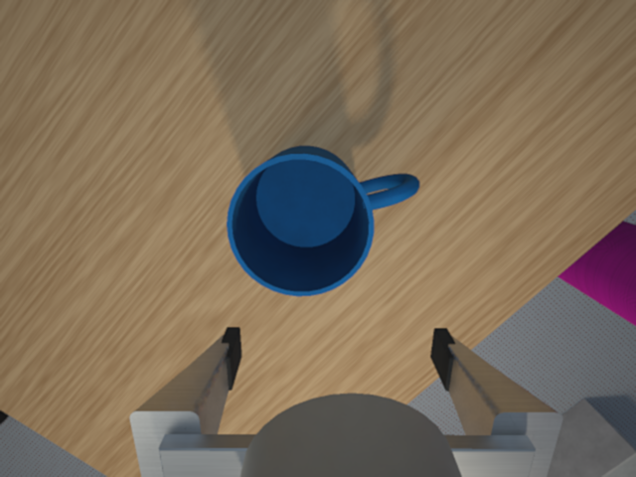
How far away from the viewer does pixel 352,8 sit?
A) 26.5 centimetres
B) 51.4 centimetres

A

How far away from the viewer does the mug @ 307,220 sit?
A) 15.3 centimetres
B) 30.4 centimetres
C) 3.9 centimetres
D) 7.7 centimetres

B

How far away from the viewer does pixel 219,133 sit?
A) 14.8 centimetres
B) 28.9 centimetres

B

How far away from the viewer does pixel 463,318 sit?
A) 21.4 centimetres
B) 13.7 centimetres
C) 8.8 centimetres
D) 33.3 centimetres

D

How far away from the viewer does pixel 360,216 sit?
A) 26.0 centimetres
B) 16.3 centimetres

A

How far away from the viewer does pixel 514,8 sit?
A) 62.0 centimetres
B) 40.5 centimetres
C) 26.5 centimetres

C

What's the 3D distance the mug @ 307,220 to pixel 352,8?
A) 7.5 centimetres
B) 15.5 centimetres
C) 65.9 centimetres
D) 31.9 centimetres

B

